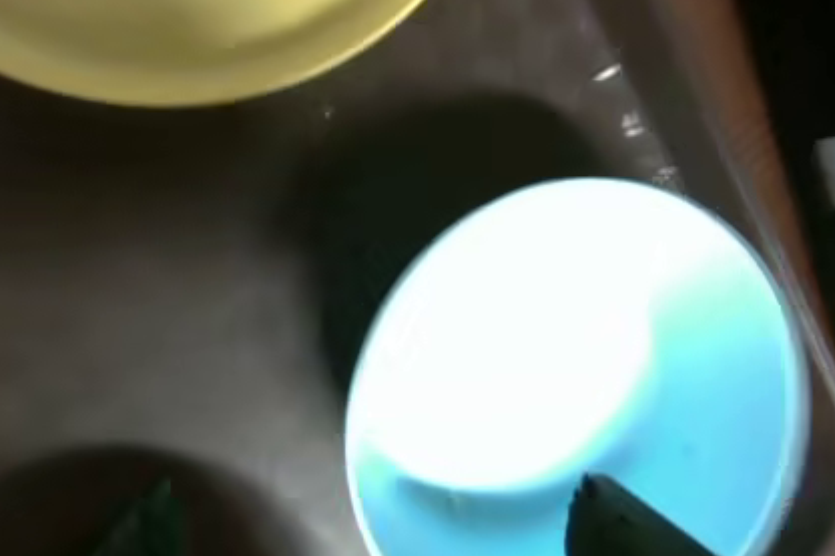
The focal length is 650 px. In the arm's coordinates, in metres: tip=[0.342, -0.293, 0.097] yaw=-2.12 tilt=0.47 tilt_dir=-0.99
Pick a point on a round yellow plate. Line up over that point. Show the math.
Round yellow plate: pixel (125, 11)
Where the gripper would land: (294, 386)
Error right in the image: about -0.045 m
Error up in the image: about 0.103 m
Image right, in the arm's axes = (cos(yaw), sin(yaw)) = (cos(-2.12), sin(-2.12)) = (-0.522, -0.853)
Image up, in the arm's axes = (-sin(yaw), cos(yaw)) = (0.853, -0.522)
Move = error right * image right + error up * image up = -0.045 * (-0.522, -0.853) + 0.103 * (0.853, -0.522) = (0.111, -0.015) m
Goal = tip + move = (0.342, -0.293) + (0.111, -0.015) = (0.453, -0.308) m
Distance to move = sqrt(0.111^2 + (-0.015)^2) = 0.112 m
Lined up before the move (within 0.02 m)? 0.112 >= 0.02, so no
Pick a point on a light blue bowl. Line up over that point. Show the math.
Light blue bowl: pixel (705, 452)
Where the gripper would land: (294, 386)
Error right in the image: about 0.116 m
Error up in the image: about -0.017 m
Image right, in the arm's axes = (cos(yaw), sin(yaw)) = (cos(-2.12), sin(-2.12)) = (-0.522, -0.853)
Image up, in the arm's axes = (-sin(yaw), cos(yaw)) = (0.853, -0.522)
Move = error right * image right + error up * image up = 0.116 * (-0.522, -0.853) + (-0.017) * (0.853, -0.522) = (-0.075, -0.090) m
Goal = tip + move = (0.342, -0.293) + (-0.075, -0.090) = (0.267, -0.383) m
Distance to move = sqrt((-0.075)^2 + (-0.090)^2) = 0.117 m
Lined up before the move (within 0.02 m)? 0.117 >= 0.02, so no
